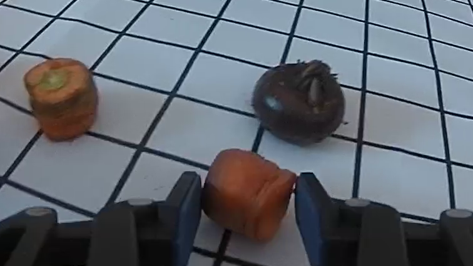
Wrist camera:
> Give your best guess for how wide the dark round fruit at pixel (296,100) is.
0.042 m
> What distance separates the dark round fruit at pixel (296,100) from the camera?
0.205 m
